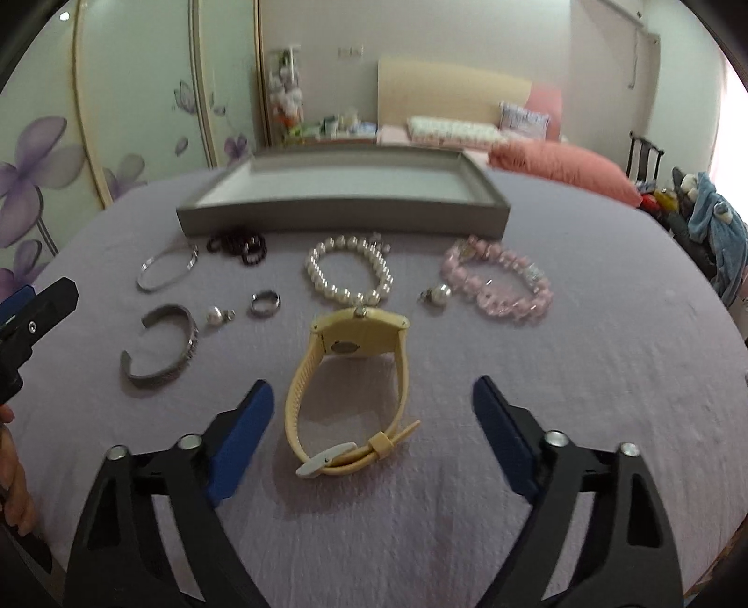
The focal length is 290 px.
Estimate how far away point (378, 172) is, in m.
0.37
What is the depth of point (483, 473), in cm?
11.2
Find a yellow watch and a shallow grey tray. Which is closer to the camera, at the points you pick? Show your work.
Yellow watch: at (359, 332), depth ≈ 13.6 cm
Shallow grey tray: at (341, 186), depth ≈ 33.3 cm
Comparison: 13.6 < 33.3
Answer: yellow watch
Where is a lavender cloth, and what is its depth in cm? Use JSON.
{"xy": [393, 532], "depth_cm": 9.4}
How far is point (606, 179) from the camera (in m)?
0.89
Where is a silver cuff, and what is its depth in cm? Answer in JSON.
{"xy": [167, 374], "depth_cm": 14.3}
